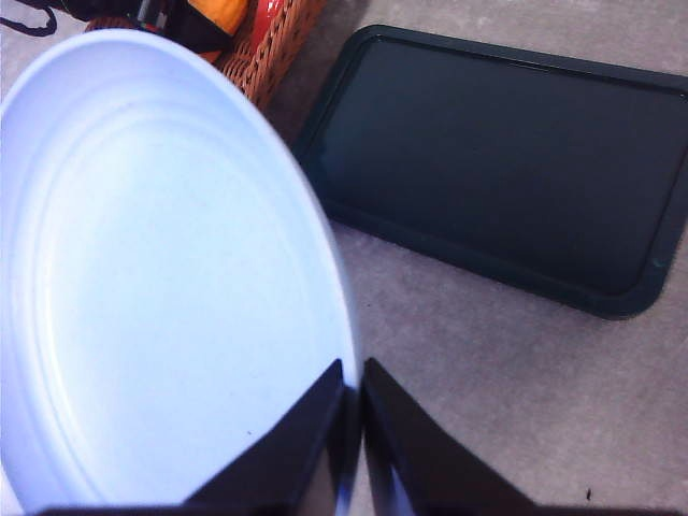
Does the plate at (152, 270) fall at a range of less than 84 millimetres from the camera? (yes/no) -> No.
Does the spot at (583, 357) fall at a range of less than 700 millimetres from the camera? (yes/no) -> Yes.
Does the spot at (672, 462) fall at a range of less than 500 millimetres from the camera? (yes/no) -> Yes.
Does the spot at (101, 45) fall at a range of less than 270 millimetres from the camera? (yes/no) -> Yes.
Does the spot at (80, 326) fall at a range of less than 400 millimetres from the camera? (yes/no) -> Yes.
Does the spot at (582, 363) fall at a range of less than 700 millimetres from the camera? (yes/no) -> Yes.
